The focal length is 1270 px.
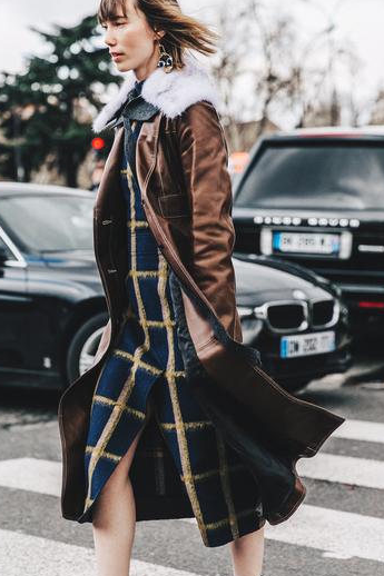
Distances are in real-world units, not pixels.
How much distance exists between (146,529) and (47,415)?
9.93 feet

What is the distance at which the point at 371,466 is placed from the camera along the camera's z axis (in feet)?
21.3

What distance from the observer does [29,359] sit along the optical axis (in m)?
7.96

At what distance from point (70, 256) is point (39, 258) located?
202 mm

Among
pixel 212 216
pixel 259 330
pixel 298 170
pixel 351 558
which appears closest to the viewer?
pixel 212 216

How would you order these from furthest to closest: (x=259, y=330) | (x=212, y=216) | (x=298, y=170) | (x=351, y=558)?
(x=298, y=170), (x=259, y=330), (x=351, y=558), (x=212, y=216)

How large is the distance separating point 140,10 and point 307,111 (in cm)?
4106

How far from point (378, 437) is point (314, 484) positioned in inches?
51.0

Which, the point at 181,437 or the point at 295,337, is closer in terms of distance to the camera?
the point at 181,437

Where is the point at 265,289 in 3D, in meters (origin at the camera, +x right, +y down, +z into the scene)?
(0.45, 0.01, 7.77)

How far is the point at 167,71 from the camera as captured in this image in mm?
3449

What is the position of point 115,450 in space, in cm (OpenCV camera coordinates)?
(-21, 44, 339)

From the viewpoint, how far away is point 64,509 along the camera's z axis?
11.4 feet

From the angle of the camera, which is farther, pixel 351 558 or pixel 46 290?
pixel 46 290

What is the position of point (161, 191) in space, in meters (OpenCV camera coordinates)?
(-0.08, -0.25, 3.32)

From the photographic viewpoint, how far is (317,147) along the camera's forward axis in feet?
32.5

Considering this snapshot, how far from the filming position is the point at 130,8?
339 cm

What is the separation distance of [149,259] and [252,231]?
6364 millimetres

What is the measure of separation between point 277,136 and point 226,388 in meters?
7.03

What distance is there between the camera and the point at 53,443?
7166mm

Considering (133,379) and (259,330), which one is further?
(259,330)

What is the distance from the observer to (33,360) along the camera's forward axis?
26.0ft

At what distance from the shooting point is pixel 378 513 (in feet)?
18.0
